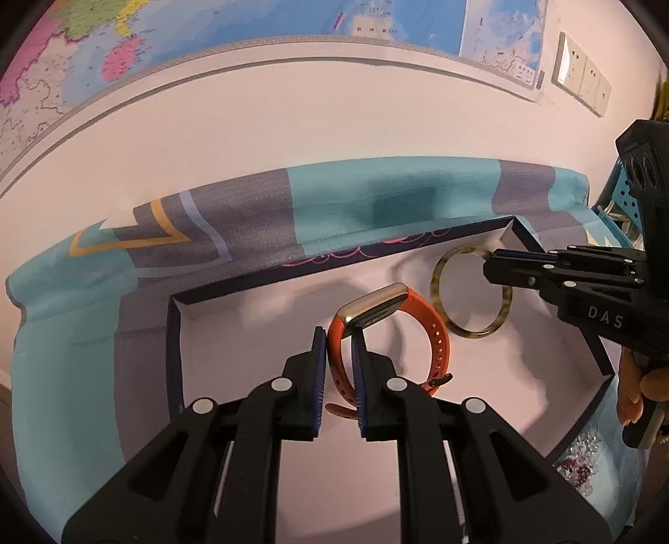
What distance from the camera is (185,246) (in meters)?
0.207

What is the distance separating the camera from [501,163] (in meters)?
0.256

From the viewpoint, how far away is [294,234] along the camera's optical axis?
23.6cm

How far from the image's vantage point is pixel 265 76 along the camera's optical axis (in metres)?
0.142

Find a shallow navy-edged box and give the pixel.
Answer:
(594,347)

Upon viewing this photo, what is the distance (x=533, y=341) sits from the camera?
0.515 ft

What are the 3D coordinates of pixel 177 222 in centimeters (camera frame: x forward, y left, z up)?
(18.5, 13.4, 4.1)

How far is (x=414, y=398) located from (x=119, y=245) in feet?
0.847

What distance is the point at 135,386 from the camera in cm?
12.3

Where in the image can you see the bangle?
[437,285]

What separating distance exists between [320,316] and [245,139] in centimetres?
14.8

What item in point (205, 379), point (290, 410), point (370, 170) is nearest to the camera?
point (290, 410)

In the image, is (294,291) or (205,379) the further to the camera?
(294,291)

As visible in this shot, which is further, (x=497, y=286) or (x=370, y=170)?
(x=370, y=170)

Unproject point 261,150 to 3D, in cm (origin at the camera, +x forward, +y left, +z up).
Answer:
(18.9, 6.1, 9.8)

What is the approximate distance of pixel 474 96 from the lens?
19.1cm

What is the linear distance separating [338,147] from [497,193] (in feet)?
0.716

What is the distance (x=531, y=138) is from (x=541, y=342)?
11.02 inches

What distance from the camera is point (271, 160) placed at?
198mm

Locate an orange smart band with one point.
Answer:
(435, 335)
